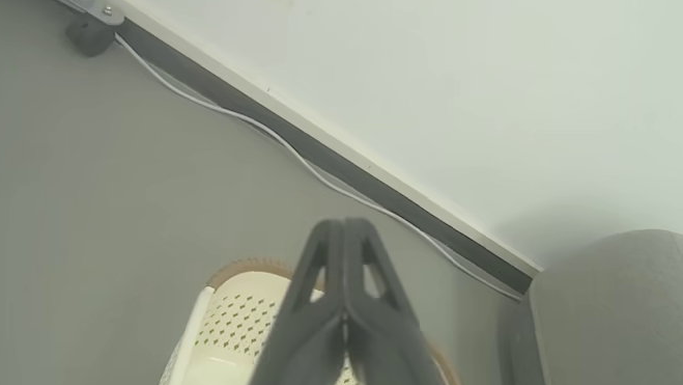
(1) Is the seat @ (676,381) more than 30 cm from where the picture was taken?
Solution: Yep
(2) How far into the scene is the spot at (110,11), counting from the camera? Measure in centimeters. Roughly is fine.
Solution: 70
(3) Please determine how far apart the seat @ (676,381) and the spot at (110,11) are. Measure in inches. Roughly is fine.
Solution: 33
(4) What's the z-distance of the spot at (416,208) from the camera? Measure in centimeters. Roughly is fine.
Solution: 90
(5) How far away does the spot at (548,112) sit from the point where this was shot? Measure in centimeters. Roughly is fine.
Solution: 73
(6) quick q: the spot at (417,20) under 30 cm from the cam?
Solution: Nope
